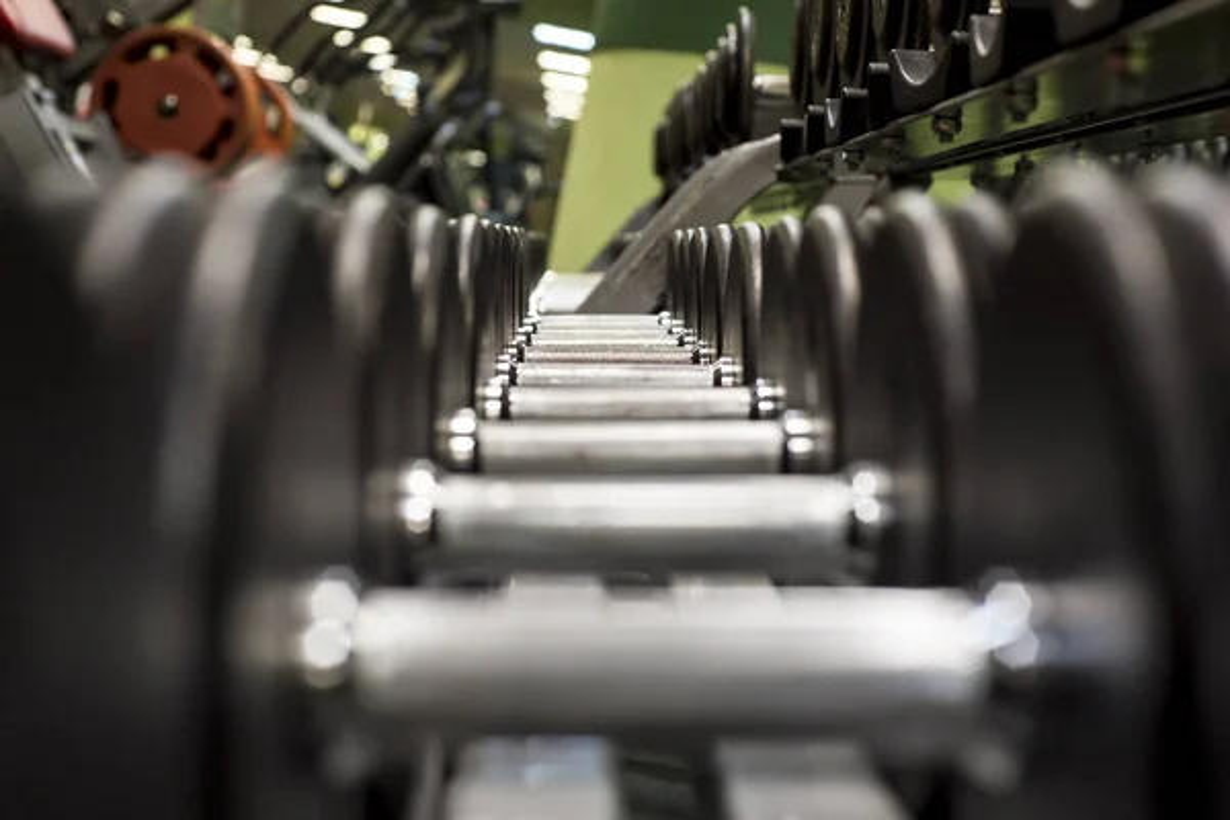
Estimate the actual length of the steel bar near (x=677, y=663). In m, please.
0.154 m
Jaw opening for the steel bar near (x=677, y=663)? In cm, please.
3.3 cm
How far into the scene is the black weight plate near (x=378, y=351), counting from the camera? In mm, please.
615 mm
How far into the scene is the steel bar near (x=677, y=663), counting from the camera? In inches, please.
21.0 in
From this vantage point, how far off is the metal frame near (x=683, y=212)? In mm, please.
1772 mm
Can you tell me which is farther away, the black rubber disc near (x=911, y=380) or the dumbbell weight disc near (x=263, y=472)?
the black rubber disc
